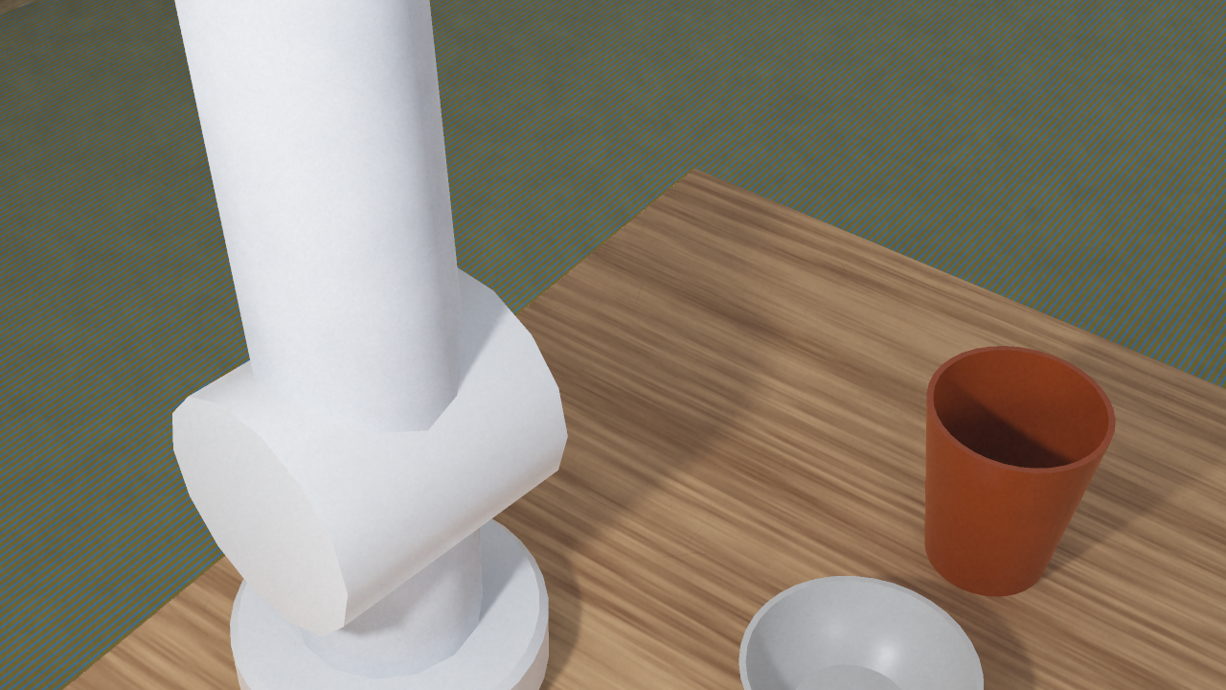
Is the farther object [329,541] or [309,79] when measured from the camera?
[329,541]

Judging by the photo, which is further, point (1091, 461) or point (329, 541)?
point (1091, 461)

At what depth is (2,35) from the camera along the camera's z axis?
2.90m

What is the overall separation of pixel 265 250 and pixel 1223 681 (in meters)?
0.48

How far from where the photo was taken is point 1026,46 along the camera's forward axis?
2.94 m

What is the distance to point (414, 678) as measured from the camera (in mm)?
700

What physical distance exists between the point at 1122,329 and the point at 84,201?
156.8 centimetres

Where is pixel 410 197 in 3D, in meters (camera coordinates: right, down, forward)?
(-0.069, -0.050, 0.561)

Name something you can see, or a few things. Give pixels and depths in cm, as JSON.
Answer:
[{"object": "cup", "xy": [1017, 425], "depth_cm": 79.5}]

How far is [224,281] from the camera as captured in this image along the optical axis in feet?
7.84

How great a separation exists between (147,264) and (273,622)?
179.6cm

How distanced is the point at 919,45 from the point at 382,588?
2.47m

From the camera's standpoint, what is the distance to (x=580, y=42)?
2.92m

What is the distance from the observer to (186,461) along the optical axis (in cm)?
65.6

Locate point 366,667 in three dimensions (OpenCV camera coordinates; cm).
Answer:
(-10.5, 13.7, 69.5)

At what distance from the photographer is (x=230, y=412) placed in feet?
1.97

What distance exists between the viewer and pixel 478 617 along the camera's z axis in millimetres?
722
